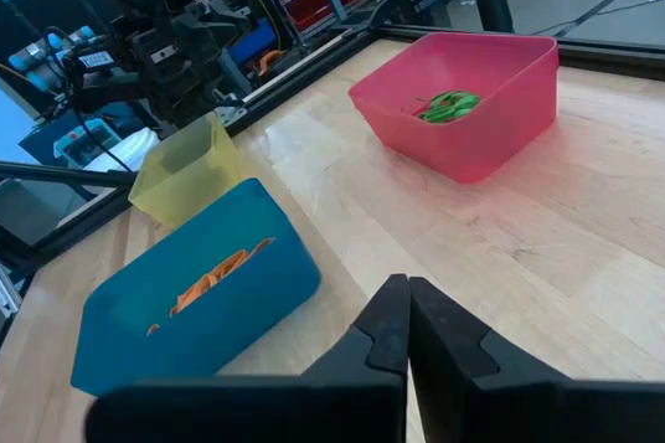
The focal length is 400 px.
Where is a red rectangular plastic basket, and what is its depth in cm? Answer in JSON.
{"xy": [501, 66], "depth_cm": 38.5}
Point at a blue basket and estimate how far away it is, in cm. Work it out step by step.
Position in the image: (199, 339)
Endpoints: (77, 387), (293, 229)
Apparent size = sqrt((293 - 77)^2 + (387 - 229)^2) = 268 px
Actual size: about 18.0 cm
Depth = focal length * actual size / apparent size = 400 * 18.0 / 268 = 26.9 cm
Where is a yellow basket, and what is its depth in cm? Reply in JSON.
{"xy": [187, 175], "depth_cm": 49.8}
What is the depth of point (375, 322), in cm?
7.6
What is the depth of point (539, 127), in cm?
33.8
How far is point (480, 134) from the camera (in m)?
0.307
